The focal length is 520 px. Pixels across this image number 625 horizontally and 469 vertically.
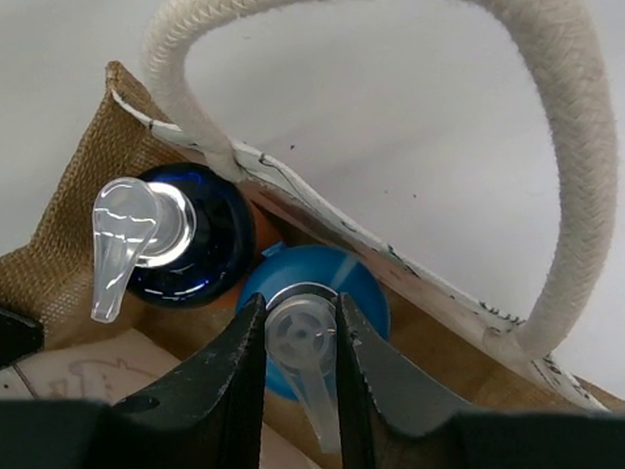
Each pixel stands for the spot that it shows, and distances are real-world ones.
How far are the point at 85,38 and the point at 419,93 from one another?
8.97 inches

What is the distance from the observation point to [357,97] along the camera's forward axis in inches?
12.98

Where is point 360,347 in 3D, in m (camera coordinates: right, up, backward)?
(0.010, -0.023, -0.103)

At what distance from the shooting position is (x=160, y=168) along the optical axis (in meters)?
0.182

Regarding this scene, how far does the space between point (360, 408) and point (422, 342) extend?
224 mm

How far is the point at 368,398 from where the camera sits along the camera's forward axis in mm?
78

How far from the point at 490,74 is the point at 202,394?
0.307m

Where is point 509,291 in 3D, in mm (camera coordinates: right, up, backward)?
(119, -34, -309)

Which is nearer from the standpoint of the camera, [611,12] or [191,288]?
[191,288]

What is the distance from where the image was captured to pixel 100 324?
230 millimetres

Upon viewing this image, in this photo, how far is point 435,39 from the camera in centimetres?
33.1

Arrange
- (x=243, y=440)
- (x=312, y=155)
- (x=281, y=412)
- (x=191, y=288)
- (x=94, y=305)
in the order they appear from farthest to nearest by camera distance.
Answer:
(x=312, y=155) → (x=281, y=412) → (x=191, y=288) → (x=94, y=305) → (x=243, y=440)

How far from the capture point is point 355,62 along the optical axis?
0.333 meters

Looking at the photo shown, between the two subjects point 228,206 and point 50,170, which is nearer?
point 228,206

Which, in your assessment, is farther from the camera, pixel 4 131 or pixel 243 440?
pixel 4 131

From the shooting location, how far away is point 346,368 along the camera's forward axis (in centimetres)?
11.3

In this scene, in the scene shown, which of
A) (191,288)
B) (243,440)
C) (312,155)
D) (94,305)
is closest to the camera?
(243,440)

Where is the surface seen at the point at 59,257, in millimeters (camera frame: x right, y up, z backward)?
(-90, -8, -182)

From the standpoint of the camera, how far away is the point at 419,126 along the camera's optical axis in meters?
0.325

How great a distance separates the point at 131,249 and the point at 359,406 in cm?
8.2

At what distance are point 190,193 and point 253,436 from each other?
92 mm

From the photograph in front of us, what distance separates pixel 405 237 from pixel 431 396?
24.2 cm

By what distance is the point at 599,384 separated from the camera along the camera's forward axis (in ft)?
0.982
